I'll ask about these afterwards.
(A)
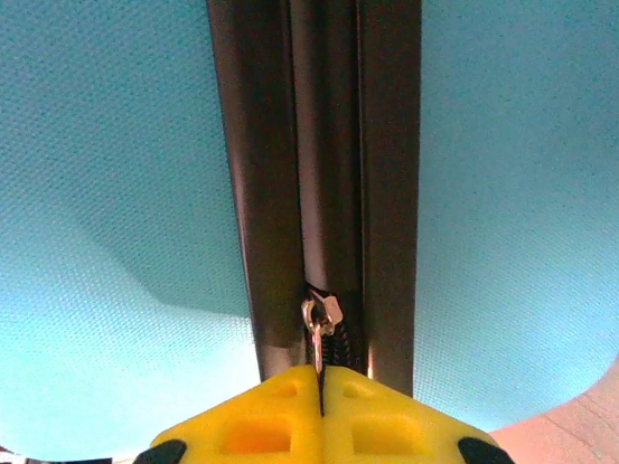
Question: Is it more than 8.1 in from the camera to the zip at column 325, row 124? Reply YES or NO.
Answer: NO

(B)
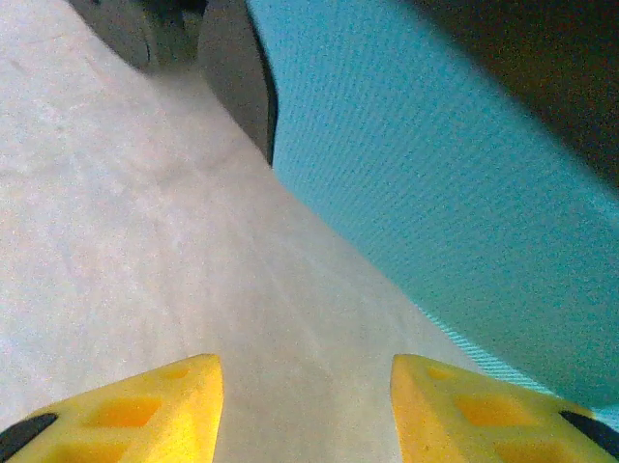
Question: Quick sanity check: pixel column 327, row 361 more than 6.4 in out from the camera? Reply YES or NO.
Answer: NO

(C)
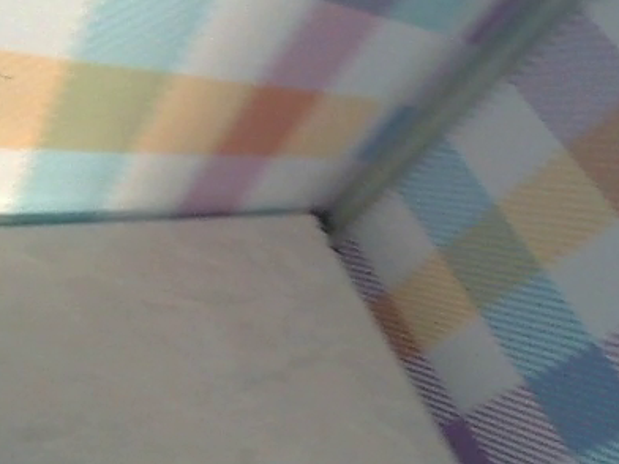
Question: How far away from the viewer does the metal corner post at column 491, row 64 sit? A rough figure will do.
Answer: 27 in

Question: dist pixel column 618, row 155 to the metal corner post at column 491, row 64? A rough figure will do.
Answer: 6 in

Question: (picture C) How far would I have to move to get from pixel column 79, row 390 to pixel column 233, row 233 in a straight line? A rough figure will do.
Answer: 10 in

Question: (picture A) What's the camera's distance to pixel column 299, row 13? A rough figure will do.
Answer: 3 in

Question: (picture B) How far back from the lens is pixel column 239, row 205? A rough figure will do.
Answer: 5 in

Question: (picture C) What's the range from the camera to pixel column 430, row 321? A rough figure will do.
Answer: 30 in

